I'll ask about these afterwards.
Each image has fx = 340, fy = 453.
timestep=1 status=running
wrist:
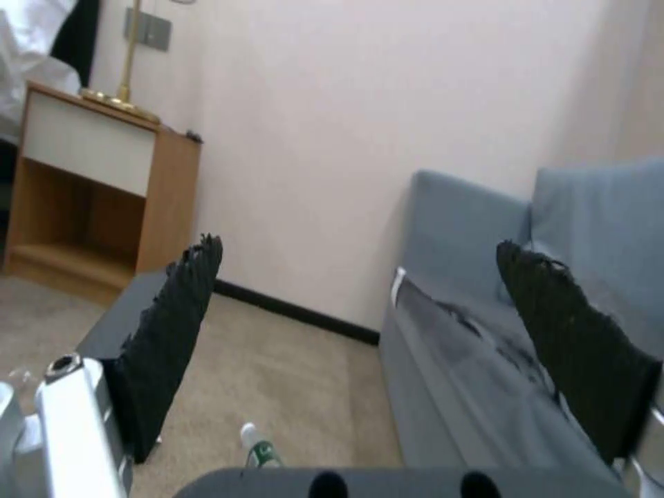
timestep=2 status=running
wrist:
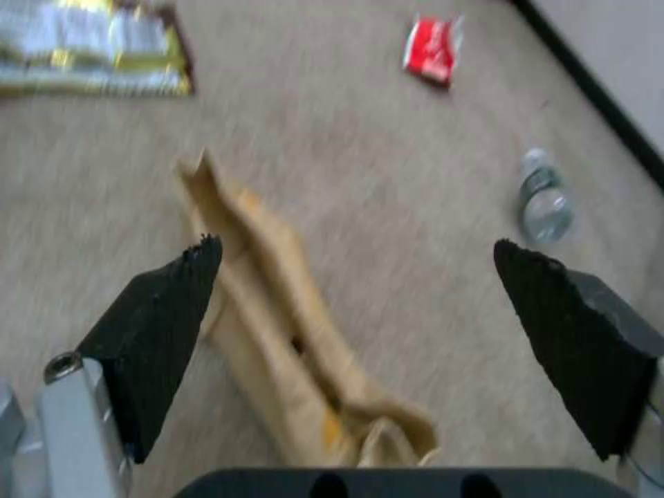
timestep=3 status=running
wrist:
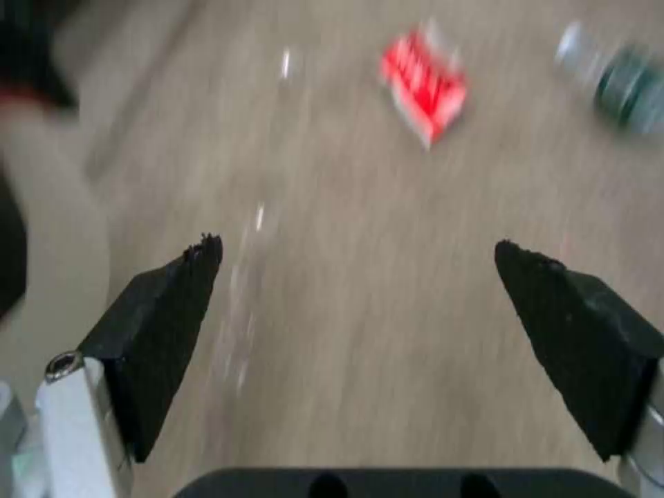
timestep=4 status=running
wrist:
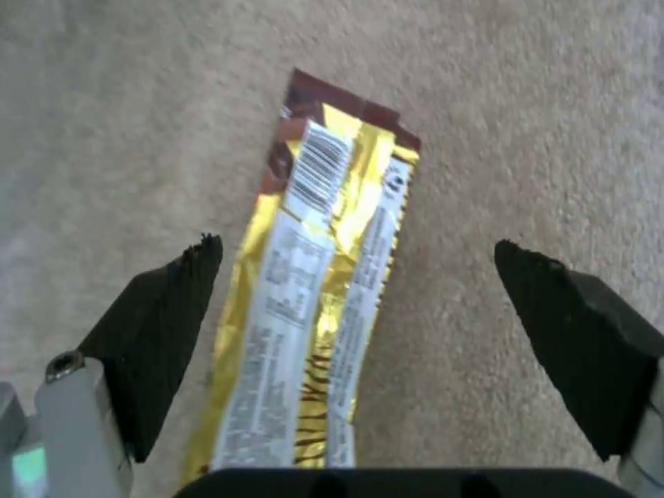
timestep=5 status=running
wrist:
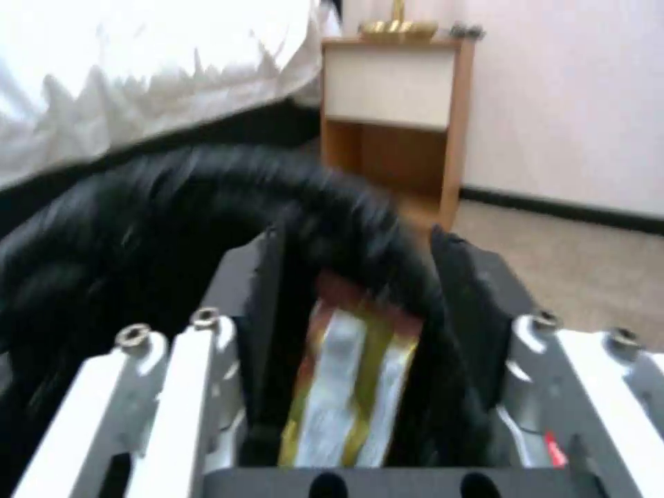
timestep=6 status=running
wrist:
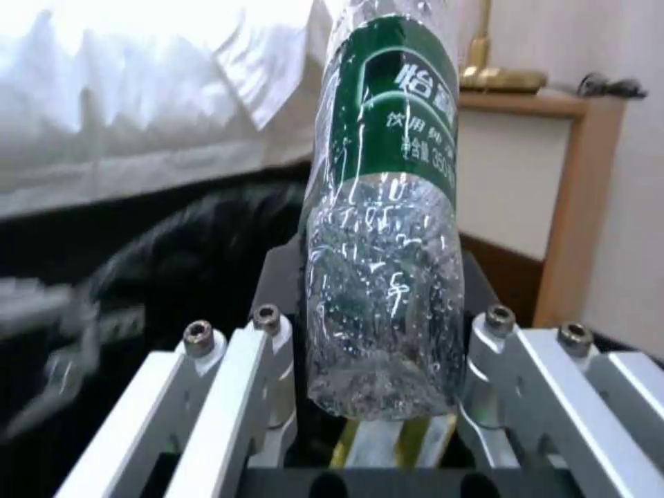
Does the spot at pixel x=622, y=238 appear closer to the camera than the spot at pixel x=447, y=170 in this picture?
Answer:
No
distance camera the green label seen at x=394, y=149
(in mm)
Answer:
102 mm
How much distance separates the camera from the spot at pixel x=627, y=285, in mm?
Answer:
709 mm
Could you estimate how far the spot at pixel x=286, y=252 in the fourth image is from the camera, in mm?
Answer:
162 mm
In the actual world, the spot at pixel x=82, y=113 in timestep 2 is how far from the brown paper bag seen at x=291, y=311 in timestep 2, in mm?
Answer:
196 mm
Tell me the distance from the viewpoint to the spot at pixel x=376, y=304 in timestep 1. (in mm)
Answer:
1413 mm
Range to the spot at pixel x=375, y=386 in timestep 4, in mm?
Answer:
168 mm
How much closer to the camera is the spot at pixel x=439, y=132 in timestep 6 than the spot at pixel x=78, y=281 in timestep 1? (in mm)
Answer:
901 mm
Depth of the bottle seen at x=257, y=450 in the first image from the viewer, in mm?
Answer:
593 mm
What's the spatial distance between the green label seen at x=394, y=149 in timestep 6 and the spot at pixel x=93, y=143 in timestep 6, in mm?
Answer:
446 mm
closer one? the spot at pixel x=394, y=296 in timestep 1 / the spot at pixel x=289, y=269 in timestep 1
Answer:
The spot at pixel x=394, y=296 in timestep 1
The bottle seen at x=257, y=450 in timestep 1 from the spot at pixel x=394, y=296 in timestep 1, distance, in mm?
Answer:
587 mm
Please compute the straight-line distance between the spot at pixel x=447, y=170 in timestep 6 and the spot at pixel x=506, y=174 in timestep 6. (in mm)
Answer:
429 mm
